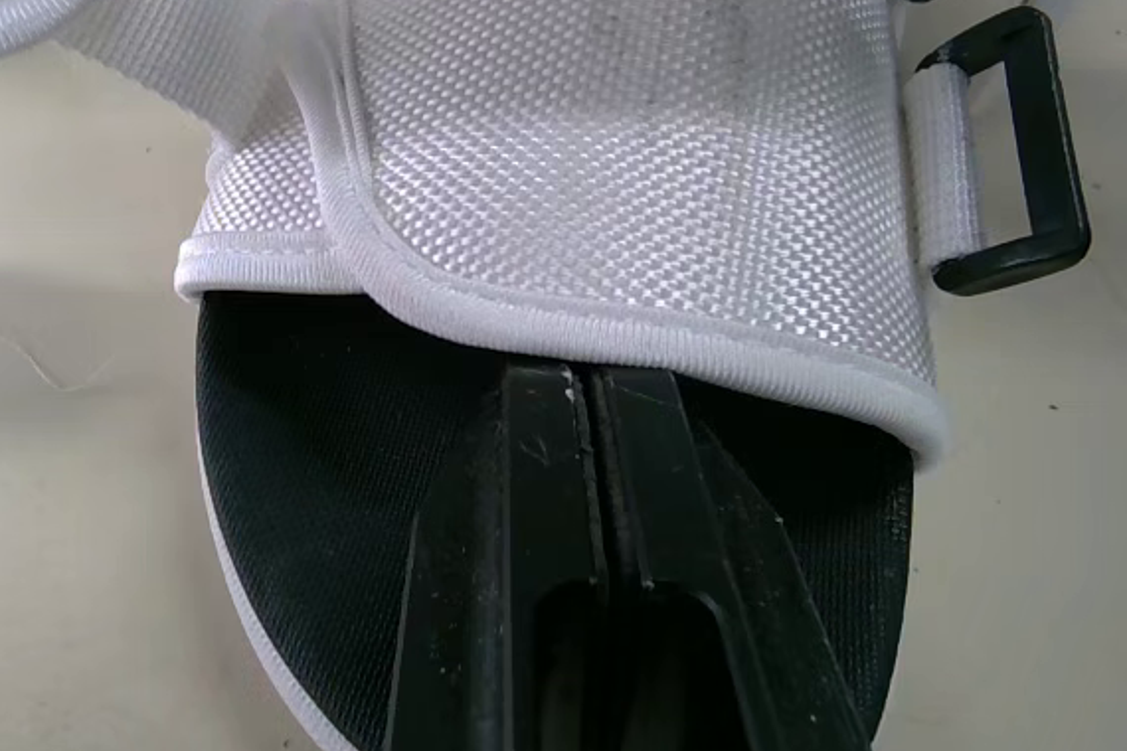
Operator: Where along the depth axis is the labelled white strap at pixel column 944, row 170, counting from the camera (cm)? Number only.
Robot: 10.8
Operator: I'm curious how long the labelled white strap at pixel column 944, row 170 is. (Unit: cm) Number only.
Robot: 2.9
